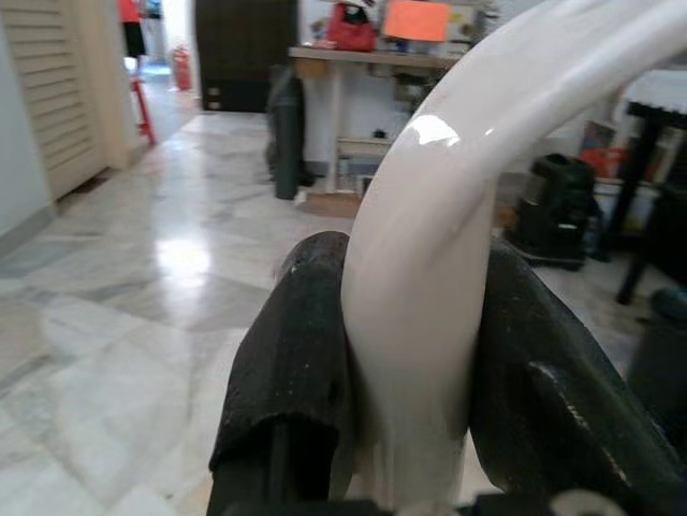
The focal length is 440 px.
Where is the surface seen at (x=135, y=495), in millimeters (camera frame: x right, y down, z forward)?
(-418, 489, 871)

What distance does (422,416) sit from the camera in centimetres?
6.6

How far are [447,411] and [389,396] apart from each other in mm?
10

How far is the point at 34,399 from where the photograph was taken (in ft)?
3.45

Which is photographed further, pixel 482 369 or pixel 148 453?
pixel 148 453

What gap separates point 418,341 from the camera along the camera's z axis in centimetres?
6.0

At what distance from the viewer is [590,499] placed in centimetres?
7.2

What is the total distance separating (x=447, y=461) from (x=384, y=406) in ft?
0.06

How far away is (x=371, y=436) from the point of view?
2.74 inches

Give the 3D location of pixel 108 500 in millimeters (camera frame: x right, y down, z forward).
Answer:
(-466, 493, 861)

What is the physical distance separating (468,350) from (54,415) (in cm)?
123.4

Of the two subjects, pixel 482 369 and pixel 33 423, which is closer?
pixel 482 369

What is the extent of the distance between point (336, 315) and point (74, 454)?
113.0cm

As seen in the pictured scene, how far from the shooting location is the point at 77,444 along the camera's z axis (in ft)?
3.13

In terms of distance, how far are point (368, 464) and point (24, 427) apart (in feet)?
4.02

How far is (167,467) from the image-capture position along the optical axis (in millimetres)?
921

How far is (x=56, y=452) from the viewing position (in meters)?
0.94

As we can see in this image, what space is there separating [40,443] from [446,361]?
119.5 centimetres

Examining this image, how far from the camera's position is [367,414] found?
0.07m

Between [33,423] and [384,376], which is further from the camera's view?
[33,423]

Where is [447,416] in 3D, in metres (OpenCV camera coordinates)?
(0.016, 0.026, 0.068)
